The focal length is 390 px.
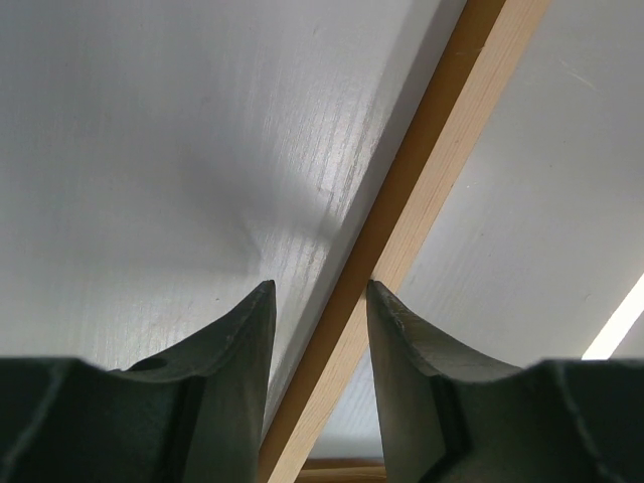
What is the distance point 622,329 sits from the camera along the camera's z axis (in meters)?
0.257

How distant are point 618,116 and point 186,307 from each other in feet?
0.660

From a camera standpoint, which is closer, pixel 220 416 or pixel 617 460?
pixel 617 460

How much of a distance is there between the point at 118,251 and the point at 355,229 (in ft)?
0.289

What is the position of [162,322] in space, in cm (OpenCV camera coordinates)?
(-6.4, 3.1, 15.4)

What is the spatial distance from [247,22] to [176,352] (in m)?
0.093

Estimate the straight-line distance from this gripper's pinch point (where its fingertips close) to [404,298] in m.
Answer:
0.053

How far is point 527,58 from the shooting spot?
0.478 ft

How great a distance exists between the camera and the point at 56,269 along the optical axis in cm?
13.2

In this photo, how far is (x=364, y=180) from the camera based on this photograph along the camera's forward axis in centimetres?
15.1

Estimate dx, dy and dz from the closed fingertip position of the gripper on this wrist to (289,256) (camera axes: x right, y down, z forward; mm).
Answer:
(-13, -13, 7)

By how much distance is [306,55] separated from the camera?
123 millimetres

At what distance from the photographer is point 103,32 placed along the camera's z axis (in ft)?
0.345

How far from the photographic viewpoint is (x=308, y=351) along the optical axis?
18.0cm

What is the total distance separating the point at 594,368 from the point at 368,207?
0.412 ft

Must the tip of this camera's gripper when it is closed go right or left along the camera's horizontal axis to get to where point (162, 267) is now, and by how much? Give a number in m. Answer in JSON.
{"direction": "left", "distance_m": 0.058}

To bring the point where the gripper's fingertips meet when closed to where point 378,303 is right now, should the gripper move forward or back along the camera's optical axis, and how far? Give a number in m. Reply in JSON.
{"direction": "back", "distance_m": 0.024}

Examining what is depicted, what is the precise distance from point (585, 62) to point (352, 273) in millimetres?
124

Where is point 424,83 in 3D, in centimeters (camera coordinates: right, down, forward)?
(3.5, -5.7, 13.9)

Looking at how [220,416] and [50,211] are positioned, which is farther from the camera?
[50,211]

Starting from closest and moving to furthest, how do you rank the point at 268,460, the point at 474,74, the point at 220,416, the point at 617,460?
1. the point at 617,460
2. the point at 220,416
3. the point at 474,74
4. the point at 268,460

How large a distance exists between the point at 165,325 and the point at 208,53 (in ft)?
0.332

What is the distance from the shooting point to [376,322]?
0.418 feet

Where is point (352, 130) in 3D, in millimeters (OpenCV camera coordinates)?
(10, -41, 139)

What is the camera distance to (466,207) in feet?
0.561

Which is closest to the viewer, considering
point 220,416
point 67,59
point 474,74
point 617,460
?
point 617,460
